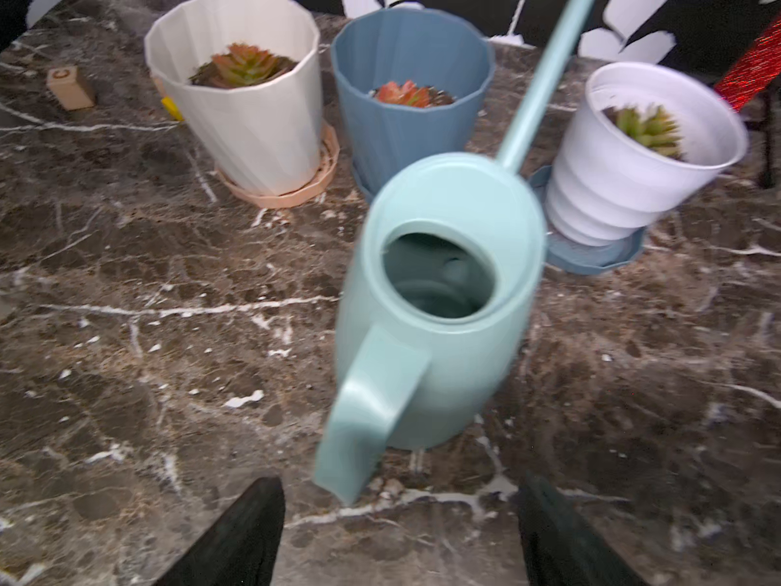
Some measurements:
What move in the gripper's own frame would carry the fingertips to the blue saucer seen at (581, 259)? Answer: Go 194 mm right, 31 mm down and 269 mm forward.
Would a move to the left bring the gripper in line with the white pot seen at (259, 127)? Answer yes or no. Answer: Yes
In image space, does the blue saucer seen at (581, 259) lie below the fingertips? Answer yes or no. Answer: No.
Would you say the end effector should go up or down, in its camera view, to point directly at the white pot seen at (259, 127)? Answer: Go up.
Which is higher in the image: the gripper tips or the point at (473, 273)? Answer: The point at (473, 273) is higher in the image.
